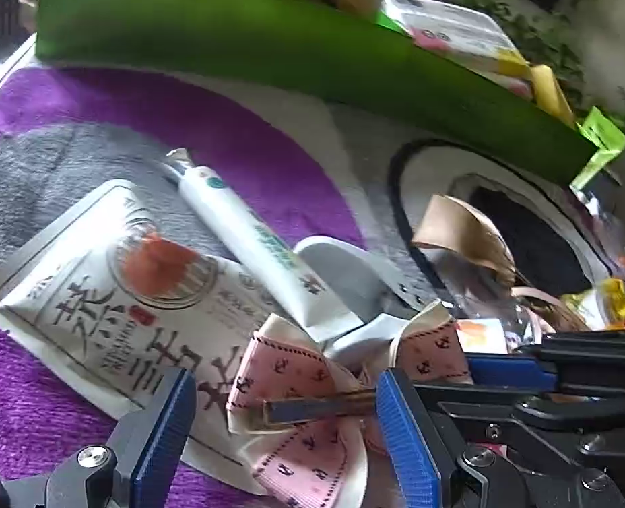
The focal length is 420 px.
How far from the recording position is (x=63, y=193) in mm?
154

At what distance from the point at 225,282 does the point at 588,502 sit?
12.4cm

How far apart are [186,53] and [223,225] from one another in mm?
164

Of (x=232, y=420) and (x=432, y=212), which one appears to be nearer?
(x=232, y=420)

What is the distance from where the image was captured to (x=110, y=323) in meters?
0.114

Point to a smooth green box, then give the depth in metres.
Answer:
[260,44], 0.259 metres

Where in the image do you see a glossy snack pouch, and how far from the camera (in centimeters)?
(118, 294), 11.8 centimeters

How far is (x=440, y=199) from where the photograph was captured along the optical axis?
0.226 m

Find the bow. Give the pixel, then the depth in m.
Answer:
(314, 416), 0.121 m

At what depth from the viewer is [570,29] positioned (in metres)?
1.229

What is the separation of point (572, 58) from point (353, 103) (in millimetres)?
1324

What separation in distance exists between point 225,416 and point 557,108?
405 millimetres

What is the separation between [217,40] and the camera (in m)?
0.249

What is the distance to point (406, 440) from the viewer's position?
8.8 cm

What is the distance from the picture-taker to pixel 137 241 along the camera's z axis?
0.129 metres

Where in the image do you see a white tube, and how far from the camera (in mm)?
(246, 240), 153 mm

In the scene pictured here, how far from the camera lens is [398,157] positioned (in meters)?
0.285

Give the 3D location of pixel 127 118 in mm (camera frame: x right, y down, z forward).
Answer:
(-101, -76, 204)

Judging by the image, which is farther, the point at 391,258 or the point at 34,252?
the point at 391,258

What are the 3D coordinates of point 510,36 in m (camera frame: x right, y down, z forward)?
(0.725, -0.790, 1.238)

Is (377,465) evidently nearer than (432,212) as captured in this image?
Yes
